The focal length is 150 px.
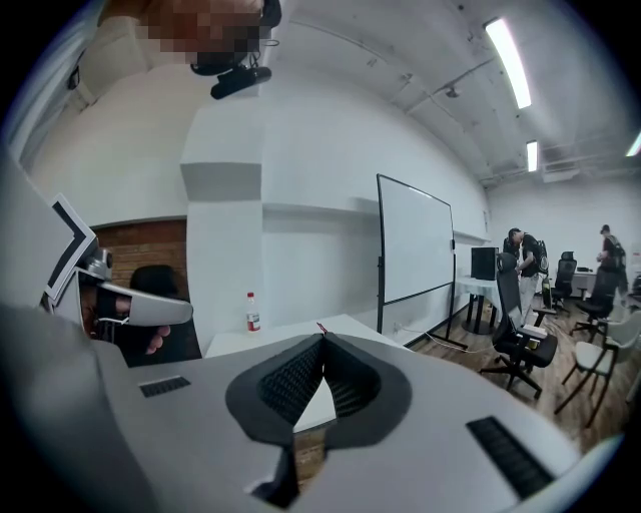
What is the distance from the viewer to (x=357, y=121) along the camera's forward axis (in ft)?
3.57

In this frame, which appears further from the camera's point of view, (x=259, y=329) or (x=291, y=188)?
(x=291, y=188)

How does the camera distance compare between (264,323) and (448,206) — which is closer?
(264,323)

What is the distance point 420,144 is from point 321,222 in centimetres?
173.7

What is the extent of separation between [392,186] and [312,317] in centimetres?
110.8

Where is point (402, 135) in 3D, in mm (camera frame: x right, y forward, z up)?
(885, 1323, 1363)

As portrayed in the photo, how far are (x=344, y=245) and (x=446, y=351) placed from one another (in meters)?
1.70

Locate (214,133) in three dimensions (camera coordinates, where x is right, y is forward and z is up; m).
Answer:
(-0.537, 0.527, 0.608)

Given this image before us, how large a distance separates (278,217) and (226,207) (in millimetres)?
345

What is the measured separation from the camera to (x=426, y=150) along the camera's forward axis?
1504mm

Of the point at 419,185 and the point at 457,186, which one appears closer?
the point at 419,185

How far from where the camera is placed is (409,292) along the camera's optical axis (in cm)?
103.7

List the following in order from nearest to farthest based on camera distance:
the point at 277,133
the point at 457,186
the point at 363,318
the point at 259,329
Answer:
1. the point at 259,329
2. the point at 277,133
3. the point at 363,318
4. the point at 457,186

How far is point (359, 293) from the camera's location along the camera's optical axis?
4.012 feet

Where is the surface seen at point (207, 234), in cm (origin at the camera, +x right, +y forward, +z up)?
(-60.2, 67.2, 11.3)

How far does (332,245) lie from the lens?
1127mm

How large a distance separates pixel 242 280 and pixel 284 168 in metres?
0.72

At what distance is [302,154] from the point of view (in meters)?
0.91

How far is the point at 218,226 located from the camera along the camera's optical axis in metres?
0.69

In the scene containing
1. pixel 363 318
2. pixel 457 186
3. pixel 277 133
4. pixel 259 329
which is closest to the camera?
pixel 259 329

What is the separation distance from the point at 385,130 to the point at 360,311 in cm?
178.1

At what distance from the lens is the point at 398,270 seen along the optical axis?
98.5 centimetres

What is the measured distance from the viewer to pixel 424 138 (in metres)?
1.51
